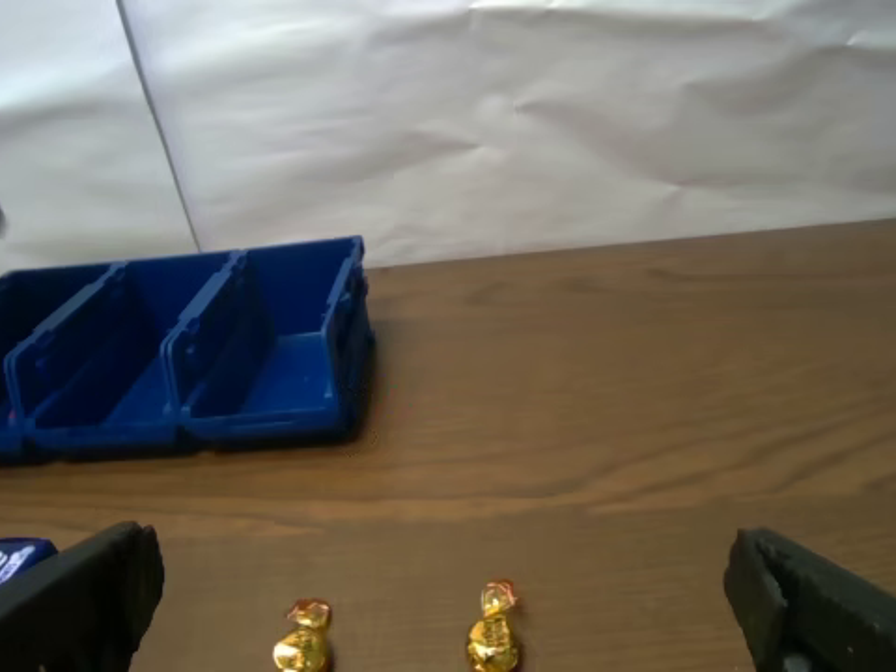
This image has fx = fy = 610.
In a horizontally flipped copy of this photo, which side of the blue rectangular mint pack at <8, 557> would the gold candy at <493, 646> be on: right or left? Answer: left
Hit the blue rectangular mint pack at <8, 557> from its right side, as seen in the image: would it move toward the picture's middle? Answer: no
